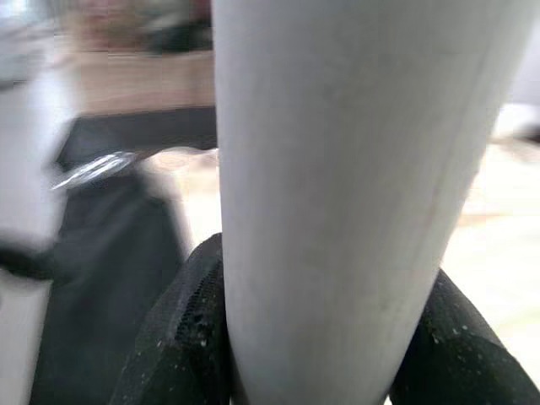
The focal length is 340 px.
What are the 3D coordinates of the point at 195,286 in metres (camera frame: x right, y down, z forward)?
(-0.015, 0.017, 0.066)

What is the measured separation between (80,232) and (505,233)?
403 mm

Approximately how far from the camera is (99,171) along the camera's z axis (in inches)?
16.20

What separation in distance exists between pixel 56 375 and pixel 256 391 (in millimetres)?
216

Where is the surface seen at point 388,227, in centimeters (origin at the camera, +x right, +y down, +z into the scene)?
(1.8, 0.4, 5.2)

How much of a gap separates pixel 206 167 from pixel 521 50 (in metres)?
0.339

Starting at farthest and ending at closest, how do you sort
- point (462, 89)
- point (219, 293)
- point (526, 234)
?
1. point (526, 234)
2. point (219, 293)
3. point (462, 89)

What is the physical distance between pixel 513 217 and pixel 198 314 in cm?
37.6

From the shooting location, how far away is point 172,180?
351 mm

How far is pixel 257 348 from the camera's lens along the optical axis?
2.28 inches

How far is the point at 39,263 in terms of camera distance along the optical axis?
223mm

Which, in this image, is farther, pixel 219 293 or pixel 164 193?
pixel 164 193

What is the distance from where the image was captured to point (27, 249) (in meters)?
0.222

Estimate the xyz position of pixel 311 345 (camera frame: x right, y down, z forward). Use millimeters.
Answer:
(6, 23, 54)

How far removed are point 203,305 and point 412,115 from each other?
47 millimetres

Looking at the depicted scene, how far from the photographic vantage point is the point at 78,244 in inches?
12.18

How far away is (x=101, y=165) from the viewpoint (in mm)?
423

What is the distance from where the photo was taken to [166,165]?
37.1 centimetres

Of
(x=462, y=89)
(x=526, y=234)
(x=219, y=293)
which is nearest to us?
(x=462, y=89)

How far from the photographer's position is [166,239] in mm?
321
